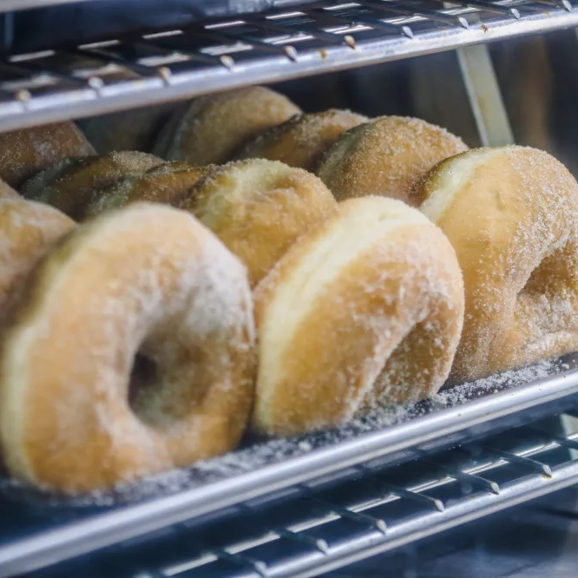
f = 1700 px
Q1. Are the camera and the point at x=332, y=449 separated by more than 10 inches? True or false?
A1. True.

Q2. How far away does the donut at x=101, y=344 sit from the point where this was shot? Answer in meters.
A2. 0.509 meters.

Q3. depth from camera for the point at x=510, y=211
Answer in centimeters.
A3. 60.1 centimeters.

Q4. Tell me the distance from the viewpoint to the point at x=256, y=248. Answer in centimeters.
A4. 56.8 centimeters.

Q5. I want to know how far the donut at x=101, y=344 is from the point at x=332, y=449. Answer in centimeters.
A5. 8.3 centimeters.

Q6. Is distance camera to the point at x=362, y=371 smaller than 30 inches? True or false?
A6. True.

